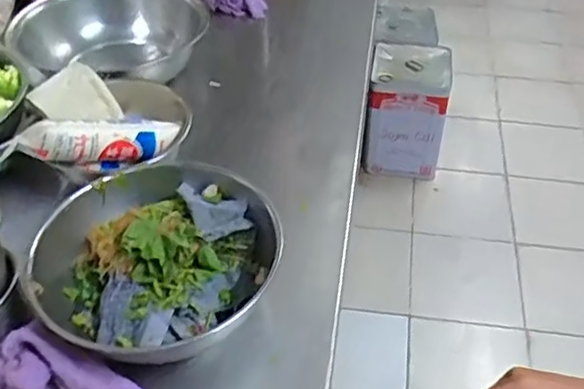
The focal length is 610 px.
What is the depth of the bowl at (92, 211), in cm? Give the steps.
Edges: (26, 263), (280, 262)
Physical span ≈ 23.8 cm
Span in pixels = sqrt((280 - 26)^2 + (263 - 262)^2) = 254 px
Depth = focal length * physical span / span in pixels = 610 * 23.8 / 254 = 57.2 cm
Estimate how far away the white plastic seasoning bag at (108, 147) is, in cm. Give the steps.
Edges: (16, 140), (174, 140)
Physical span ≈ 17.2 cm
Span in pixels = 174 - 16 = 158 px
Depth = focal length * physical span / span in pixels = 610 * 17.2 / 158 = 66.4 cm
